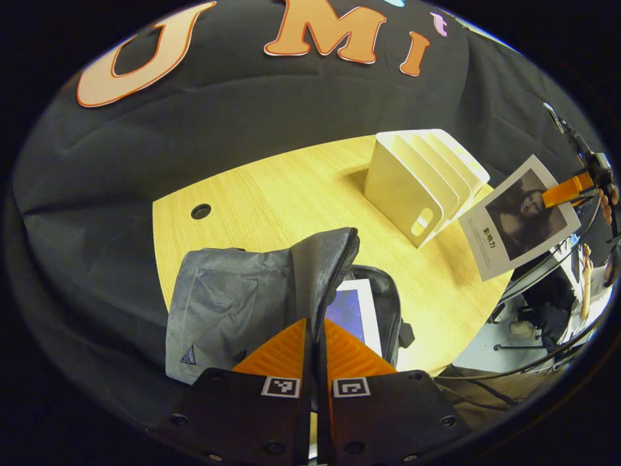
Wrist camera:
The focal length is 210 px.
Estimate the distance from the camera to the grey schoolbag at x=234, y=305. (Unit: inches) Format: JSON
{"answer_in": 12.5}
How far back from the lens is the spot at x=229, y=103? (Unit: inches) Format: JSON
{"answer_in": 15.9}
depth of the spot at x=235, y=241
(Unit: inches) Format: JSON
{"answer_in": 17.8}
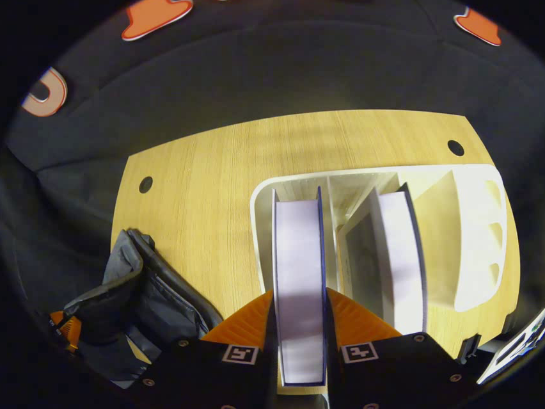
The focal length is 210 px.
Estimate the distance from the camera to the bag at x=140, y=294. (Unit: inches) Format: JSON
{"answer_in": 14.7}
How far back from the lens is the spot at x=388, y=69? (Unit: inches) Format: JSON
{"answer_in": 10.7}
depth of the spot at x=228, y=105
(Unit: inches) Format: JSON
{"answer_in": 16.5}
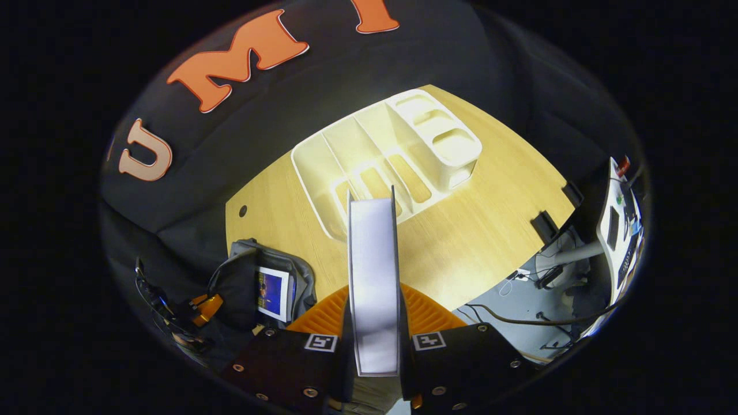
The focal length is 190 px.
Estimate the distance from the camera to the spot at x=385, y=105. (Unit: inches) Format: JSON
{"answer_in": 13.8}
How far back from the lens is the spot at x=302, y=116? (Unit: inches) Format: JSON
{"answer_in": 21.0}
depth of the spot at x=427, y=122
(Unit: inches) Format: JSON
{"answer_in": 12.6}
